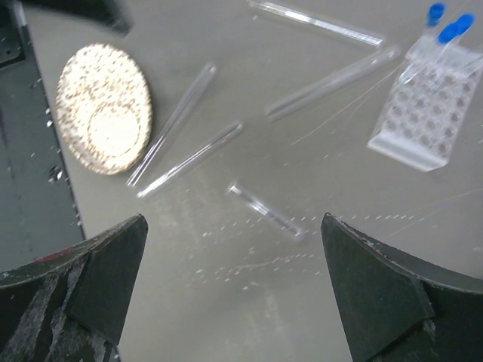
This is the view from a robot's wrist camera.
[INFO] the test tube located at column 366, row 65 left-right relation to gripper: Right.
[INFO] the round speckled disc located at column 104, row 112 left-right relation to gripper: Left.
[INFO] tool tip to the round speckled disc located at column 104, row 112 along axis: 22 centimetres.
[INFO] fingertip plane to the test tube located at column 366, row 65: 26 centimetres.
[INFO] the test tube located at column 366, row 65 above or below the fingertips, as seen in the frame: Above.
